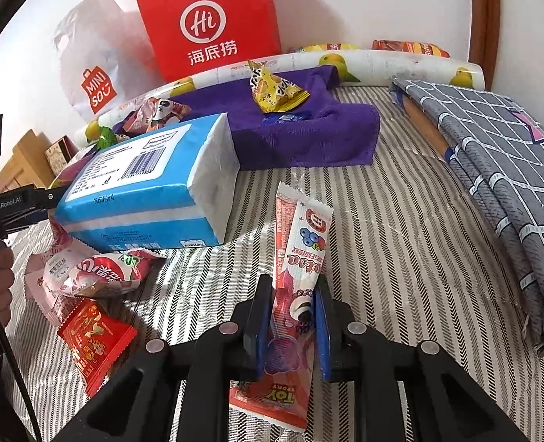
1. Estimate the camera's range to the blue tissue pack at pixel (151, 189). Give it in inches. Digits only.
4.9
2. What's the depth to the long pink candy packet at pixel (300, 252) in inches? Digits only.
4.4
3. Which is nearest the camera out of the spot at (483, 279) and the spot at (257, 215)?
spot at (483, 279)
4. At what distance from the camera does the spot at (362, 71) appear in inches? Digits only.
12.1
5. Distance of the spot at (102, 256) from the lens in inches? Digits only.
5.4
6. The spot at (460, 290) is how far from the camera in inches? Digits only.
4.0
